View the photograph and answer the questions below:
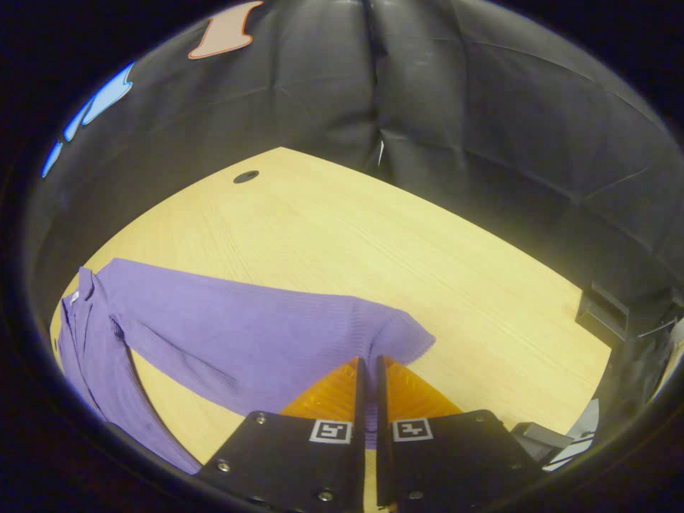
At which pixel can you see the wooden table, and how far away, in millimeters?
(368,242), 215 millimeters

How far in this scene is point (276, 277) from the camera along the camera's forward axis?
197mm

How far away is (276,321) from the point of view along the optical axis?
0.164 meters

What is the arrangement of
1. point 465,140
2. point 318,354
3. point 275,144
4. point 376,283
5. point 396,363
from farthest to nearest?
point 275,144
point 465,140
point 376,283
point 318,354
point 396,363

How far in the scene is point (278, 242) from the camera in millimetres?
230

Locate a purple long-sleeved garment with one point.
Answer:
[104,342]

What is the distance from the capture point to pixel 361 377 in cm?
10.8

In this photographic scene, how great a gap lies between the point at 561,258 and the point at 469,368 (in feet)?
1.725

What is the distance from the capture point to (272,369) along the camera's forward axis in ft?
0.454

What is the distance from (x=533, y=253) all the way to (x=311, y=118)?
684 mm

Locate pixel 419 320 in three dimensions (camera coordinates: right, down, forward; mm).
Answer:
(55, 53, 152)

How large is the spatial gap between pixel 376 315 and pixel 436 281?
6.1 cm

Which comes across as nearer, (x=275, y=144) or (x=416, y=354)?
(x=416, y=354)

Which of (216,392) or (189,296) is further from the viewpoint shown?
(189,296)

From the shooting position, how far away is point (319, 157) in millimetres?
562

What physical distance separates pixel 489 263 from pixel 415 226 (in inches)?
3.39

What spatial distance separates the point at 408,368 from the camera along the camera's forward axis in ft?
0.434

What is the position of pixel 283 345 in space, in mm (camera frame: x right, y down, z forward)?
(-44, 72, 151)

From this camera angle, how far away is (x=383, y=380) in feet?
0.338
